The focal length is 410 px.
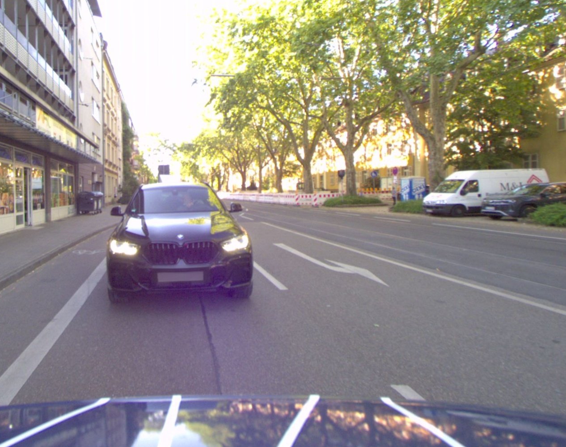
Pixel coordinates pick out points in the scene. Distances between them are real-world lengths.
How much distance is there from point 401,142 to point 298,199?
57.7 feet

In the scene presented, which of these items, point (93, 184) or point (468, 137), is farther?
point (468, 137)

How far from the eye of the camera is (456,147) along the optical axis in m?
37.6

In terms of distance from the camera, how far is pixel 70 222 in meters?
17.4

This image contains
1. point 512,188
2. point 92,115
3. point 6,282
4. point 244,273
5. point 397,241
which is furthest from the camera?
point 92,115

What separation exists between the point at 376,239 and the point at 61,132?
38.1ft

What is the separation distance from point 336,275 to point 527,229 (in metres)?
12.9

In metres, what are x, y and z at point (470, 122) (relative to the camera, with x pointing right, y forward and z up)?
(14.51, 38.12, 8.52)

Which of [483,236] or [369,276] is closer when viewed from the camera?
[369,276]

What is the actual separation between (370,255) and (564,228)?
10460 mm

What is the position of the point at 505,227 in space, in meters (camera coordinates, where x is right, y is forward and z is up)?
(8.46, 19.50, -0.05)

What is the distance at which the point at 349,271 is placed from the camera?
28.5 ft

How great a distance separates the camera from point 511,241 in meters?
14.0

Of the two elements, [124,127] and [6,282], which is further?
[124,127]

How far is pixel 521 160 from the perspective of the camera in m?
35.0

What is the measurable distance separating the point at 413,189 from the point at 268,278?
84.8ft

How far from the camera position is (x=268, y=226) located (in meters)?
17.8

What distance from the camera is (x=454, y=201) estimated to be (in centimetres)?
2297

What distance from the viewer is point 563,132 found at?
33886mm

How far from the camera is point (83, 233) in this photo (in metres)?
13.6

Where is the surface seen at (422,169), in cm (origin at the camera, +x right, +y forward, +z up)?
(1358, 4771, 592)

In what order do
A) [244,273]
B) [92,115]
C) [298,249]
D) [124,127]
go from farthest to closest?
[124,127] > [92,115] > [298,249] > [244,273]

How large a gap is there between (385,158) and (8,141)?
47.9 m
